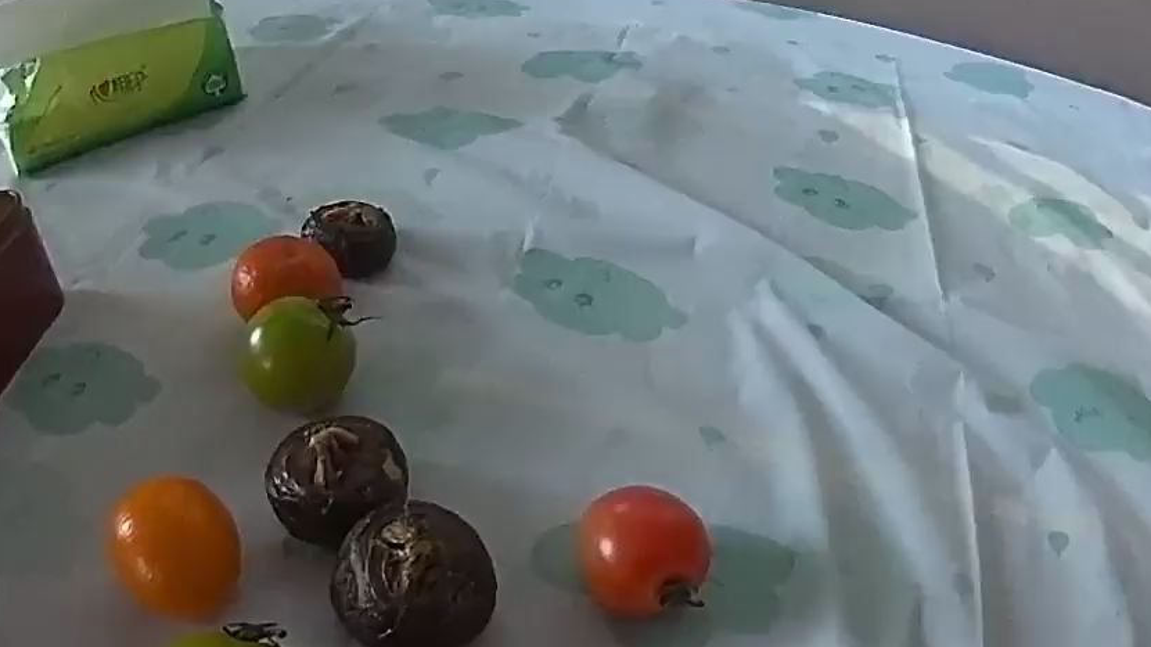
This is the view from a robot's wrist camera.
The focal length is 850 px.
Which side of the green tissue pack would you tap to send it away from the middle of the picture, left or right? Answer in JSON.
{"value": "right"}
Measuring horizontal pixel position from the image's left edge, is the small red tomato at [644, 549] nearer to that edge than the green tissue pack? Answer in JSON.
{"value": "no"}
If a laser dot intended for the small red tomato at [644, 549] fell on the green tomato at [298, 362], would the dot be off to the left or right of where it should be? Answer in JSON.
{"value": "left"}
If the two objects were slid sideways until they lined up along the camera's line of sight, which would block the other from view, the small red tomato at [644, 549] or the green tissue pack? Answer in JSON.
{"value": "the small red tomato"}
For the sentence 'the small red tomato at [644, 549] is ___ than the green tissue pack', which word would give a correct statement, bigger or smaller? Answer in JSON.
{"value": "smaller"}
Would the green tissue pack need a longer hook than the small red tomato at [644, 549] to pull it in to the camera? Answer in JSON.
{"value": "yes"}
